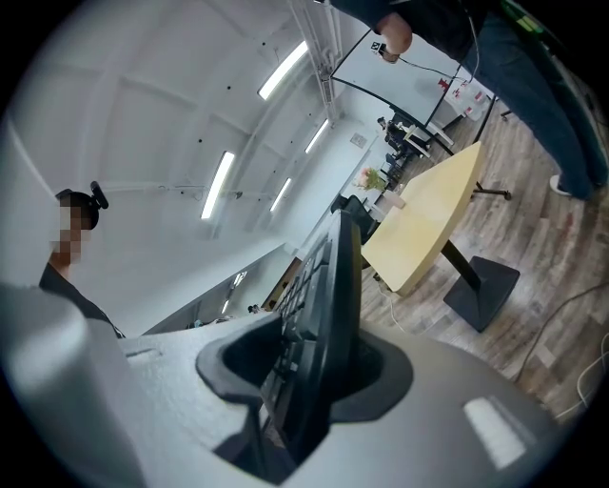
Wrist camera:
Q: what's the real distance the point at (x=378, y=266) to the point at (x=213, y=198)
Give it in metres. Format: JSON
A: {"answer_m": 2.65}
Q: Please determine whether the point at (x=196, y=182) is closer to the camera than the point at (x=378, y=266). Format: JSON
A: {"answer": false}
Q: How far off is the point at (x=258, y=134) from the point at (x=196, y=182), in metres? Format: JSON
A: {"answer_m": 1.79}
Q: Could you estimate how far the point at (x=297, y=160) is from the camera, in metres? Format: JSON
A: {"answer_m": 4.93}
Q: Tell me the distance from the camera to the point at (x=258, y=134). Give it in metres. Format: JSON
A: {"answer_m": 2.83}
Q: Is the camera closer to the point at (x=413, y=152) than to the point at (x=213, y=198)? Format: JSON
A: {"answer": false}
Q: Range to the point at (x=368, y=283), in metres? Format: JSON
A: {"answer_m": 2.13}
